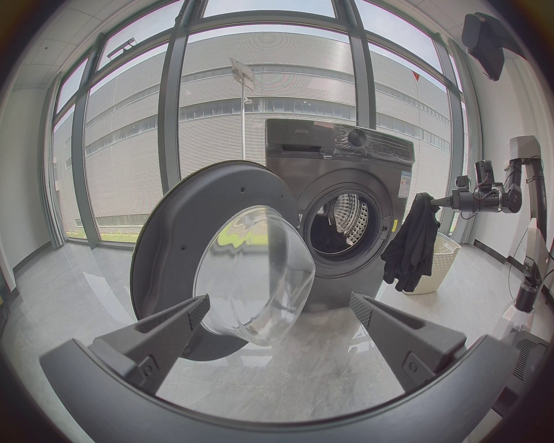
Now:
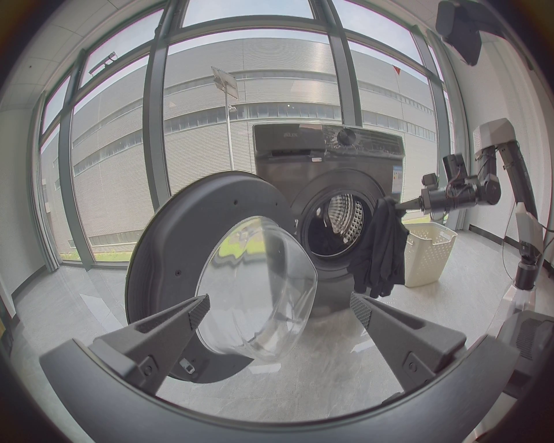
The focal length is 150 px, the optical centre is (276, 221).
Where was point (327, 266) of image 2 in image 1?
[327, 263]
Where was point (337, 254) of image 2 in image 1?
[338, 253]
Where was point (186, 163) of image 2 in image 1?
[198, 151]
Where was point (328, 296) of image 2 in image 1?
[325, 294]
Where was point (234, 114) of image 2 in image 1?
[249, 106]
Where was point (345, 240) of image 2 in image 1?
[348, 240]
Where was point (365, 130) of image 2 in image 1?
[377, 132]
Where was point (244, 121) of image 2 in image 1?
[259, 114]
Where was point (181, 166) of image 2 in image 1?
[193, 153]
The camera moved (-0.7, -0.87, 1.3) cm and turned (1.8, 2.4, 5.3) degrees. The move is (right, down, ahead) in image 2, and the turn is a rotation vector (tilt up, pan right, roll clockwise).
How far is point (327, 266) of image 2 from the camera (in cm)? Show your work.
In image 1: (327, 263)
Lens distortion: small
Without the rotation = (327, 263) rotated by (-1.8, -2.4, -5.3) degrees = (324, 263)
Shift in x = 324 - 327 = -3 px, too small to triangulate
Depth by eye ≈ 57.5 cm
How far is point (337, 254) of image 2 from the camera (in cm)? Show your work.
In image 1: (338, 253)
Lens distortion: small
Without the rotation = (338, 253) rotated by (-1.8, -2.4, -5.3) degrees = (334, 252)
Shift in x = 334 - 337 = -3 px, too small to triangulate
Depth by eye ≈ 64.9 cm
